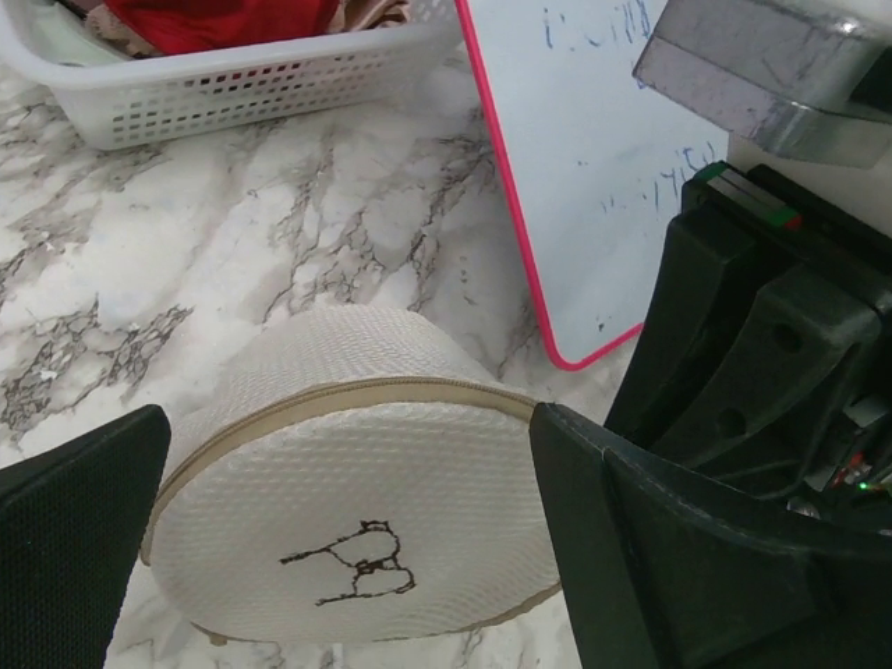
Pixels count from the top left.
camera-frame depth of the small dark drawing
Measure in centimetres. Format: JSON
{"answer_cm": 19.5}
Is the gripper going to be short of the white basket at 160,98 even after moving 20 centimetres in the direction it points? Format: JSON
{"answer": true}
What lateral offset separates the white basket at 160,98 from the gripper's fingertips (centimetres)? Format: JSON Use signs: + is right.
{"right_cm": -12.3}
